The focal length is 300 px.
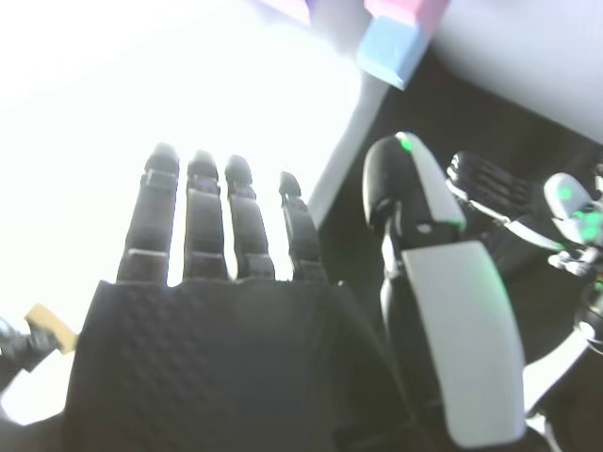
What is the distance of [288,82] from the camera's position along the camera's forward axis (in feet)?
1.49

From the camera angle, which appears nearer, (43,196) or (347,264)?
(43,196)

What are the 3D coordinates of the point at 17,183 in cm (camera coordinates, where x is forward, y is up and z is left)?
(31.2, 6.6, 31.5)

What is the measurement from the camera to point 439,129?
764mm

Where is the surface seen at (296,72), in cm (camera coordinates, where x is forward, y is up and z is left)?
(45.0, 26.0, 1.0)

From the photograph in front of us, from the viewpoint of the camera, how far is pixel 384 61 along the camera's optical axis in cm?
30.7

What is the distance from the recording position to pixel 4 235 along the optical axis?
1.100 feet

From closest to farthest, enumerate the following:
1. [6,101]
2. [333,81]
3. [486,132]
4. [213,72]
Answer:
[6,101] < [213,72] < [333,81] < [486,132]

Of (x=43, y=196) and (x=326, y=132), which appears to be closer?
(x=43, y=196)

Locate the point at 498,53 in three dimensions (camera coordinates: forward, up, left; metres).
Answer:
(0.406, 0.270, -0.278)

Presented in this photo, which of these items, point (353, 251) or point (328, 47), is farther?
point (353, 251)

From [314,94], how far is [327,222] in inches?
14.92

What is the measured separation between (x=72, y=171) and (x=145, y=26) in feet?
0.60

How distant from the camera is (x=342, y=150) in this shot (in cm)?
66.7

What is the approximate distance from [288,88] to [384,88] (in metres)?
0.28

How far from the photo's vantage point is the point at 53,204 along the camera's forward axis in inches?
13.72

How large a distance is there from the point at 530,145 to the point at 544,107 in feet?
0.76

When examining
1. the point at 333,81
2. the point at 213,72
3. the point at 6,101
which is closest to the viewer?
the point at 6,101

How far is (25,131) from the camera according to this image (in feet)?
0.95

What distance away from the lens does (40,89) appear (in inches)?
10.88

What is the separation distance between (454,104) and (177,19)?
0.66 meters

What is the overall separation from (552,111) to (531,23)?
0.32 metres

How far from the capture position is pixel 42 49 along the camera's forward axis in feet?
0.85
